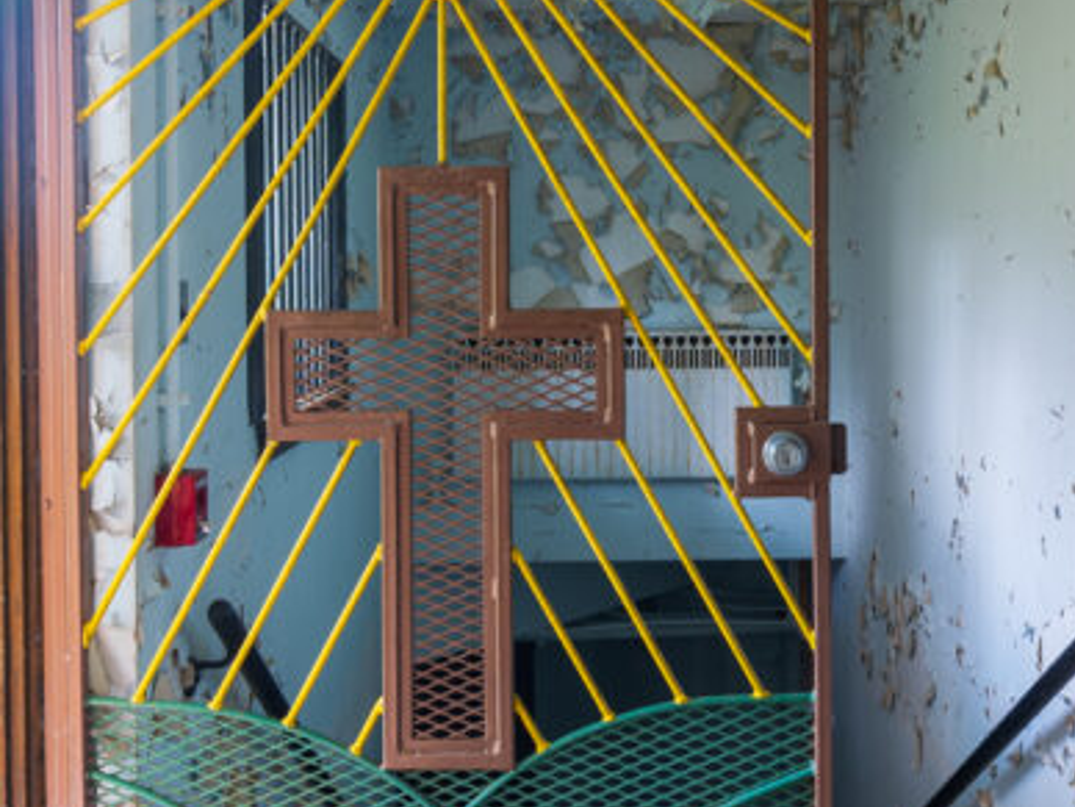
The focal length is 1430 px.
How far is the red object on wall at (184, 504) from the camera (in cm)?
222.1
